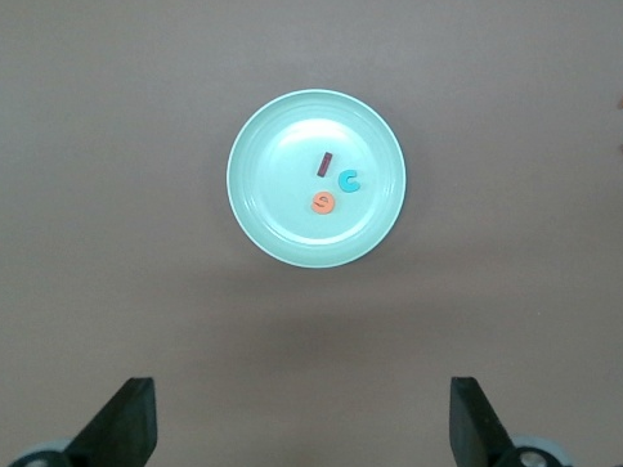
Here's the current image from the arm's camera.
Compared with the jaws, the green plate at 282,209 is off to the left.
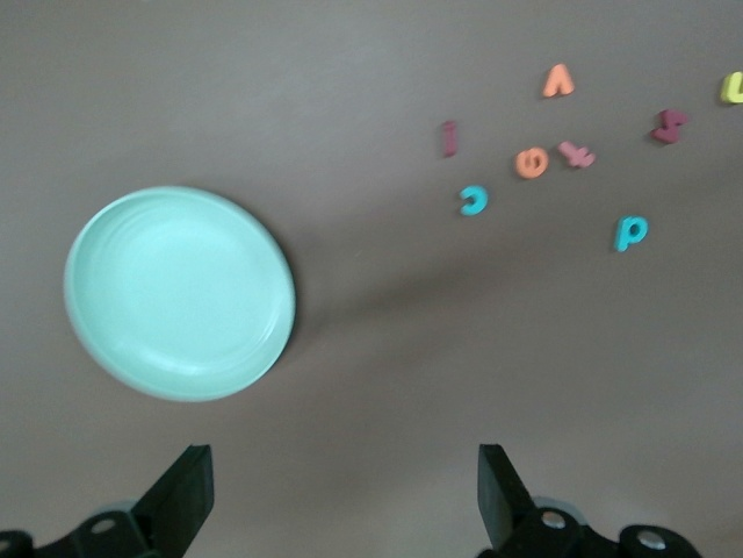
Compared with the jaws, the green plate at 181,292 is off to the left.
